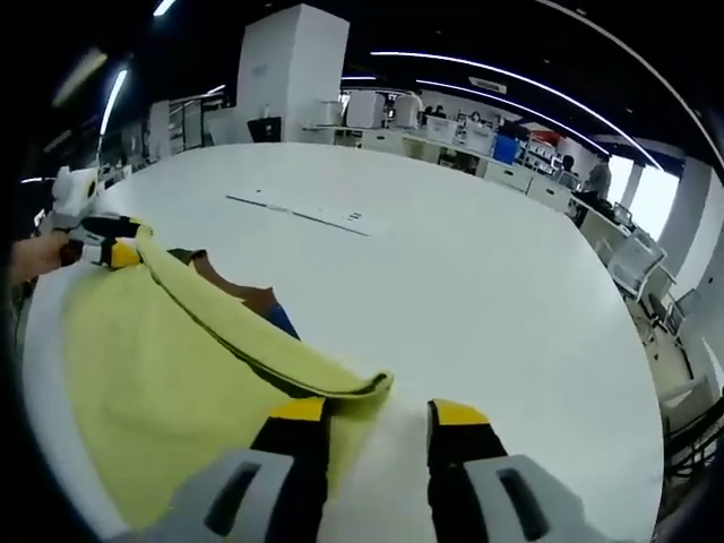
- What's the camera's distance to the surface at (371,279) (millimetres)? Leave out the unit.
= 210
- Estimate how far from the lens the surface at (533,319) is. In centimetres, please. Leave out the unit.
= 19.3
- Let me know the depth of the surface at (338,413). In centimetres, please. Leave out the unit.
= 11.3
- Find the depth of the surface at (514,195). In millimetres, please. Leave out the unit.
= 598
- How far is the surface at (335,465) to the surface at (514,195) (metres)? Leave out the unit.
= 0.772
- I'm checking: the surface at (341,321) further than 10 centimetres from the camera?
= Yes
